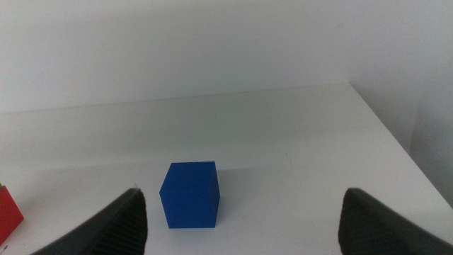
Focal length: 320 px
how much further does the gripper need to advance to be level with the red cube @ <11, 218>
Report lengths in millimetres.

Around 198 mm to go.

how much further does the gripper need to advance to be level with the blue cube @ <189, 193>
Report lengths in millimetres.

Around 166 mm to go.

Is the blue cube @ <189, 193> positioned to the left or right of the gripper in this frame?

Hmm, left.

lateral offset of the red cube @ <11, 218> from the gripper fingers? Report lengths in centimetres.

Just about 24.6 cm to the left.

